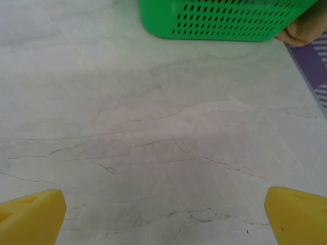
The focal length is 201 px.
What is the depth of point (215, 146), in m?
0.20
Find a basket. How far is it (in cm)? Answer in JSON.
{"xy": [220, 20], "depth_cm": 23.0}
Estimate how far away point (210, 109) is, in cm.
22.2
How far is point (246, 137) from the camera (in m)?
0.21
